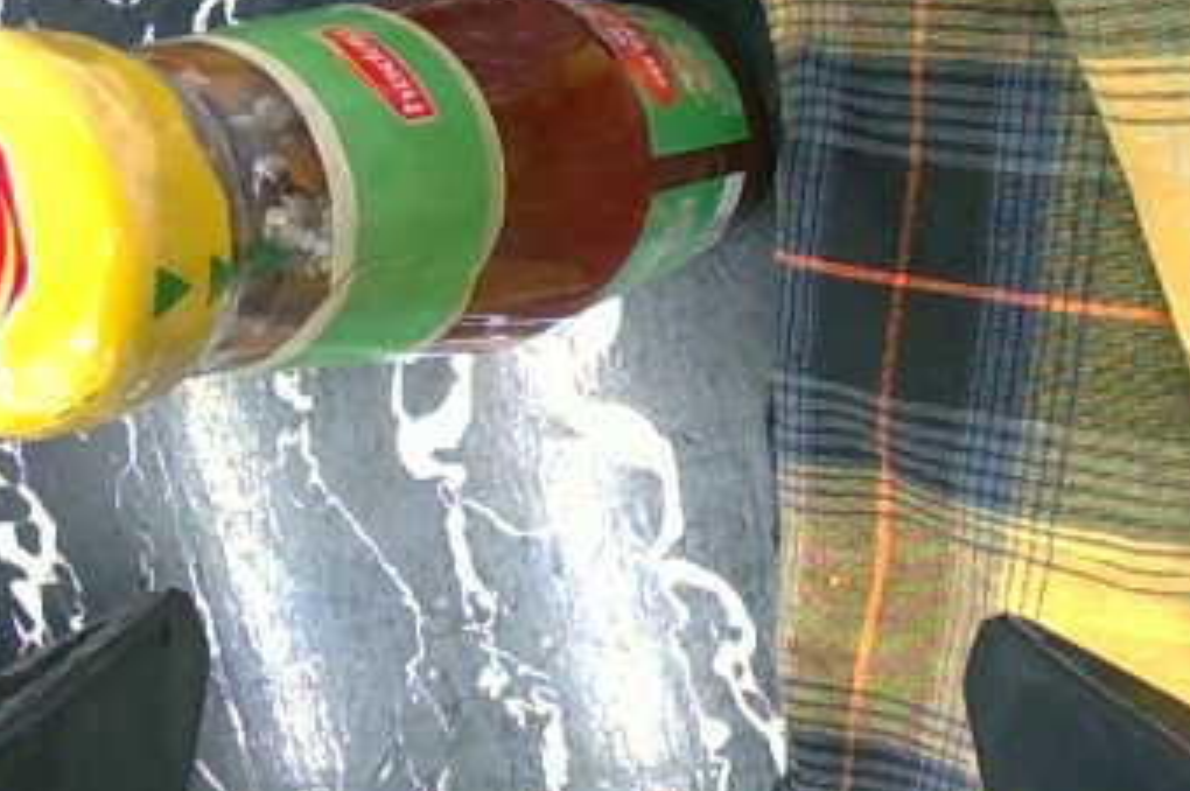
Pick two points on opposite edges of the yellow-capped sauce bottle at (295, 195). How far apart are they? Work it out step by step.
True span ≈ 3.5 cm
Edge pixels: (279, 20), (312, 365)
Span in the image = √((312 - 279)² + (365 - 20)²) = 347 px
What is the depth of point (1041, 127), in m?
0.230
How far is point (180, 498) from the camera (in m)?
0.341
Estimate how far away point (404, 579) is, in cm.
32.6
